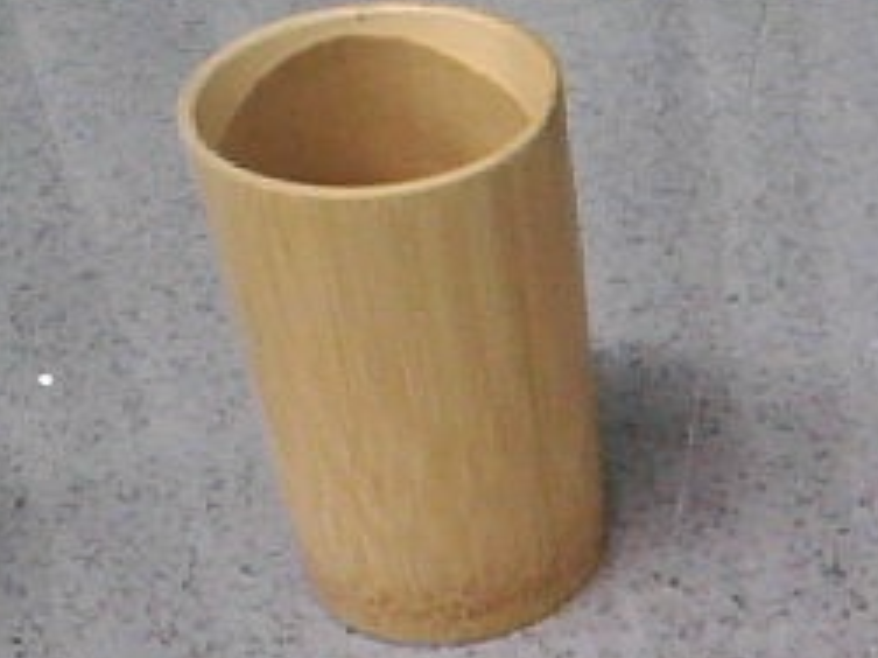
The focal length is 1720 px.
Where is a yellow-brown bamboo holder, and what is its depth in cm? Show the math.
Position in the image: (379, 145)
Endpoints: (360, 9), (430, 642)
Size in pixels = √((430 - 360)² + (642 - 9)²) = 637 px
Actual size ≈ 14.6 cm
Depth = focal length · actual size / size in pixels = 1720 · 14.6 / 637 = 39.4 cm
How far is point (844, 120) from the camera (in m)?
0.598
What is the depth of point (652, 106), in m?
0.609
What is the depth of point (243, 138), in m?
0.379
